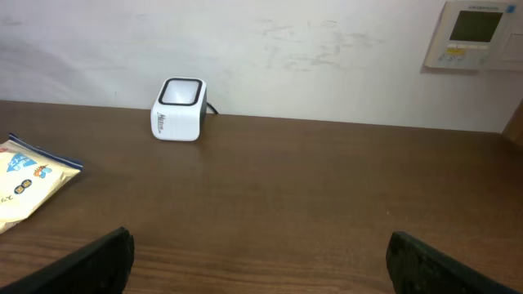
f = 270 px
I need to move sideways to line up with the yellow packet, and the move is 29 cm left.
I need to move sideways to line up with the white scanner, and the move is 15 cm left.
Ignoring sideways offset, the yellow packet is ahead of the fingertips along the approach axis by 22 cm.
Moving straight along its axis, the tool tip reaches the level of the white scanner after 40 cm.
